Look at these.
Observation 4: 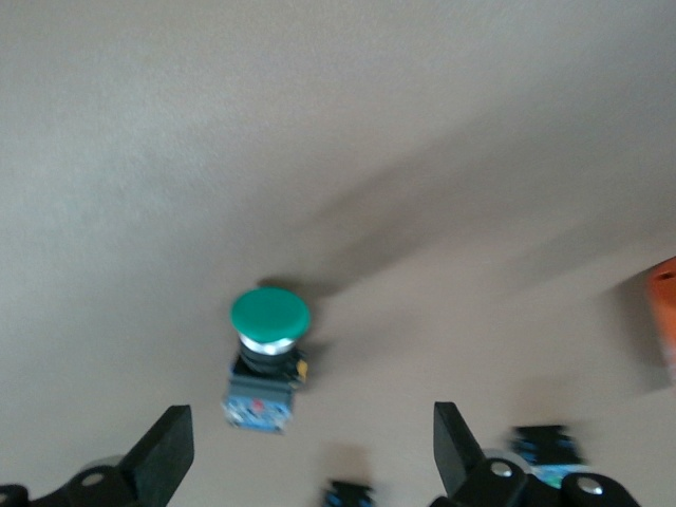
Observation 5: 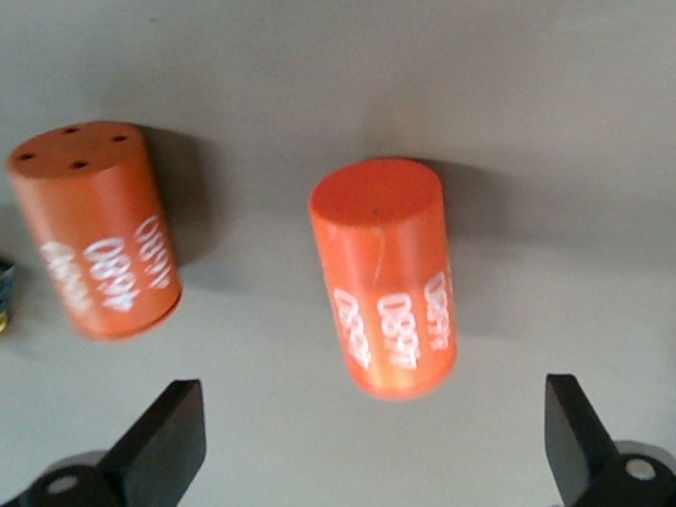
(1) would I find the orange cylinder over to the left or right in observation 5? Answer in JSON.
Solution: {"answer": "left"}
